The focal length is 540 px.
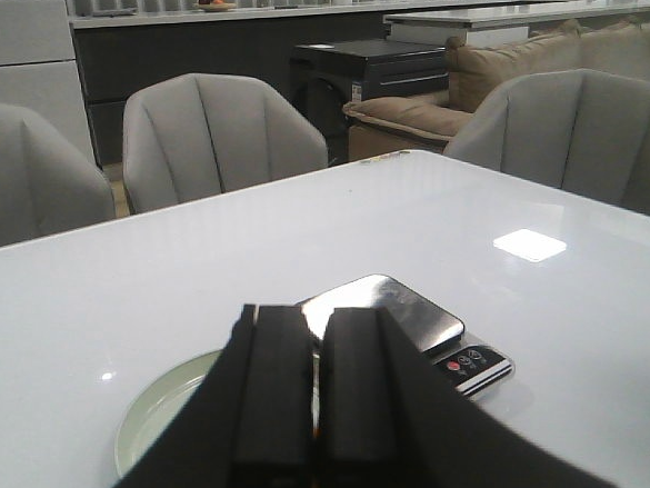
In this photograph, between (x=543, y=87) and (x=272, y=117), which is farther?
(x=272, y=117)

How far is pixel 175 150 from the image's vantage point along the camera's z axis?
1214mm

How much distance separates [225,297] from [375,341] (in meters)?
0.58

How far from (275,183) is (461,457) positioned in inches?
38.71

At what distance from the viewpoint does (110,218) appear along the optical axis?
1064 mm

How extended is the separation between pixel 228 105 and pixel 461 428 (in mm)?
1280

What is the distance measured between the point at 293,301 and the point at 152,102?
0.74 meters

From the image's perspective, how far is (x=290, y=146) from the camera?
129.3 cm

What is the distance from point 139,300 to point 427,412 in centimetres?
64.2

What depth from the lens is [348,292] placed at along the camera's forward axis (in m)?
0.61

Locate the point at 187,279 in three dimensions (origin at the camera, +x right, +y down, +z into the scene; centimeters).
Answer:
(-18.1, 4.6, 71.7)

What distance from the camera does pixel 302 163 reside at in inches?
51.02

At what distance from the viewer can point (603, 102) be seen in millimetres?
1147

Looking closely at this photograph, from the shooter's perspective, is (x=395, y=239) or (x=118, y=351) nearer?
(x=118, y=351)

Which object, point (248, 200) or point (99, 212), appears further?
point (99, 212)

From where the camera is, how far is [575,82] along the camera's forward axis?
1.19m

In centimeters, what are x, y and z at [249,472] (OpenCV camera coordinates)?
(-1.0, 3.0, 7.4)

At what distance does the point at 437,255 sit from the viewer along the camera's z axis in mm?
765

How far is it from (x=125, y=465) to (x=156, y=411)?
6.6 centimetres

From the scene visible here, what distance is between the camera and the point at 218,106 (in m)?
1.27

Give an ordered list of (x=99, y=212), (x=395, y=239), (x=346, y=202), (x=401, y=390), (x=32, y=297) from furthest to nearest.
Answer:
(x=99, y=212)
(x=346, y=202)
(x=395, y=239)
(x=32, y=297)
(x=401, y=390)

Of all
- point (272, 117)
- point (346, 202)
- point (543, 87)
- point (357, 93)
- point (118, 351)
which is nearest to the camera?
point (118, 351)

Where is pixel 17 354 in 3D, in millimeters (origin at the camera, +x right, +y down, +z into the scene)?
(-324, 115, 581)
